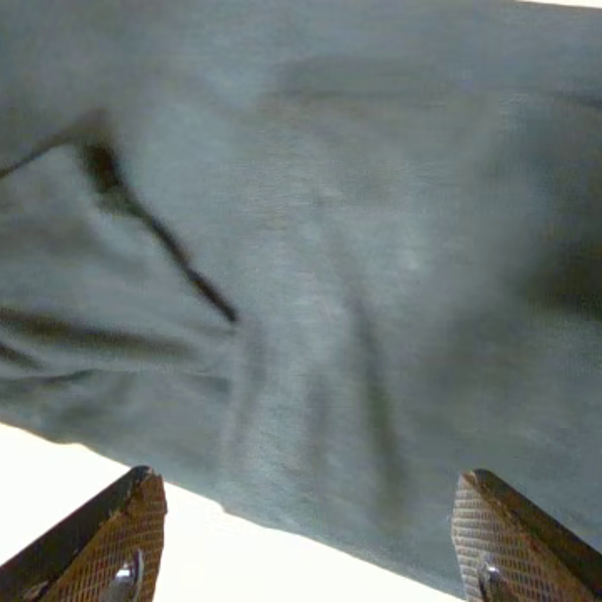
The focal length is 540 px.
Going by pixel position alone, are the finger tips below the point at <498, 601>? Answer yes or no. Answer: no
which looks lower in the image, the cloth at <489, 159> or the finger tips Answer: the finger tips
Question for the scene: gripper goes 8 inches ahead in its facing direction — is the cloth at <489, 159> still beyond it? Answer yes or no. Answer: no
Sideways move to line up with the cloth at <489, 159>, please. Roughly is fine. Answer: right by 2 inches
